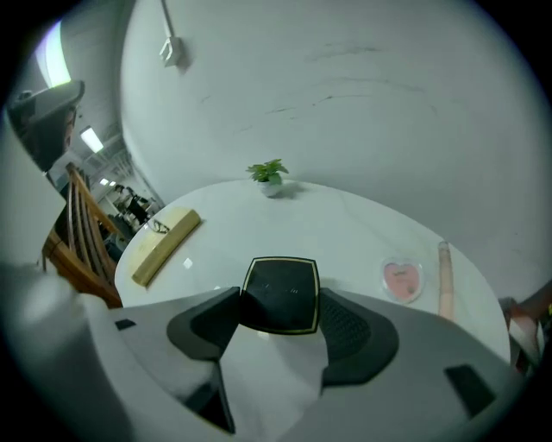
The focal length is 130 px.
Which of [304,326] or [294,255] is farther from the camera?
[294,255]

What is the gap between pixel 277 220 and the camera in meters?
0.257

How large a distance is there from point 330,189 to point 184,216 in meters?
0.381

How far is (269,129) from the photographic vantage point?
29.2cm

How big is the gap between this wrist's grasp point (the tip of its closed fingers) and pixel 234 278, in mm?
105

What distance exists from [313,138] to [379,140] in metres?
0.139

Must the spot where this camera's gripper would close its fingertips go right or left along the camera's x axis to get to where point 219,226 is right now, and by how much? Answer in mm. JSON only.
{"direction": "left", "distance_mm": 134}

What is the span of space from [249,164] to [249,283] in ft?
1.335

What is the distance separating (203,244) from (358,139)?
0.399 metres

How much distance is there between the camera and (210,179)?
0.629 meters

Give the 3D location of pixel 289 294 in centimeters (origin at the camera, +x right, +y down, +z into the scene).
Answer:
(1.0, 5.6, 9.5)

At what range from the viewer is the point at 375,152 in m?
0.201

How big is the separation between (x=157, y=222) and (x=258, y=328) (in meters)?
0.434

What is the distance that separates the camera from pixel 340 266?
15.6 cm

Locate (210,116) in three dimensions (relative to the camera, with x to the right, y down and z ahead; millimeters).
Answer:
(-226, -373, 342)

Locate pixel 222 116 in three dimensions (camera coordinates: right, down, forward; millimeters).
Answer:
(-174, -345, 325)

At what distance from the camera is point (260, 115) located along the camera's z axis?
10.85 inches

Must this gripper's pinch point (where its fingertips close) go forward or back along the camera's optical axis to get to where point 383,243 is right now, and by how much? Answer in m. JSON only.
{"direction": "forward", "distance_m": 0.048}

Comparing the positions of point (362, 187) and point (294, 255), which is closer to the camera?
point (294, 255)

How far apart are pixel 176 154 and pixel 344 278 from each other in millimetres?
1041

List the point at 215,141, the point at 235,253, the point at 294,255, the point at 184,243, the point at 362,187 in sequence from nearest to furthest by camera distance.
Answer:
1. the point at 294,255
2. the point at 235,253
3. the point at 362,187
4. the point at 184,243
5. the point at 215,141

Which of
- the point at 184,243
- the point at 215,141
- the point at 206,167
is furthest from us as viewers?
the point at 206,167

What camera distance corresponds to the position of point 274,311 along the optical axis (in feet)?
0.298

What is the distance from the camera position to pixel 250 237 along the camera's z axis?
24.4 centimetres

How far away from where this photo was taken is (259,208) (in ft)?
1.009

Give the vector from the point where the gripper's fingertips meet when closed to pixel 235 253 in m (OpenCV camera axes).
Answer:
(-0.069, 0.000, 0.120)

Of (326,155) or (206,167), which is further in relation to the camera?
(206,167)
